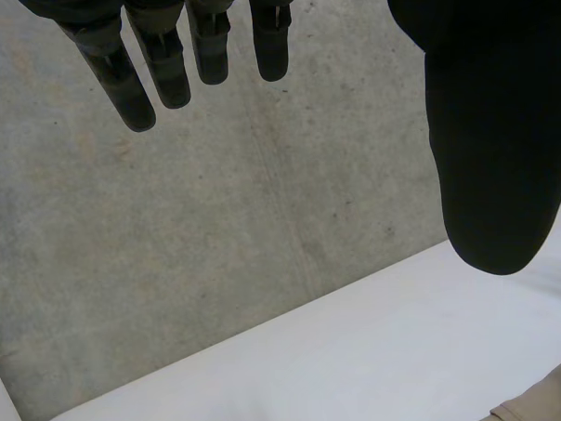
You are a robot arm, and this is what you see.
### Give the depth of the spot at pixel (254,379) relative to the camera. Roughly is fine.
about 58 cm

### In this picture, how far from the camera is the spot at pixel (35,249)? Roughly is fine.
about 62 cm

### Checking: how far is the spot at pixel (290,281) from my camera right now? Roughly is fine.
about 75 cm

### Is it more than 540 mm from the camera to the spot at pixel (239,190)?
yes

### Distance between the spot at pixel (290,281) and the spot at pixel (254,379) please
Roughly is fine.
about 22 cm

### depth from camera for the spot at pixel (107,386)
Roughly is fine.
about 67 cm

